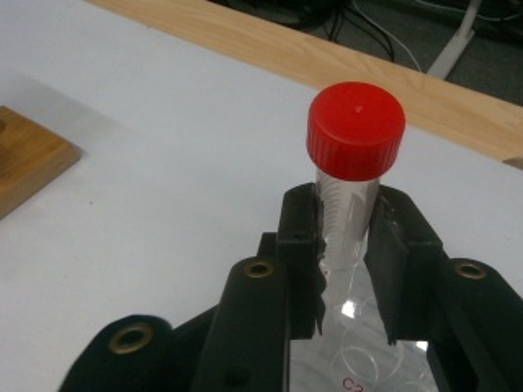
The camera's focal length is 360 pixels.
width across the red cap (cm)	1.6
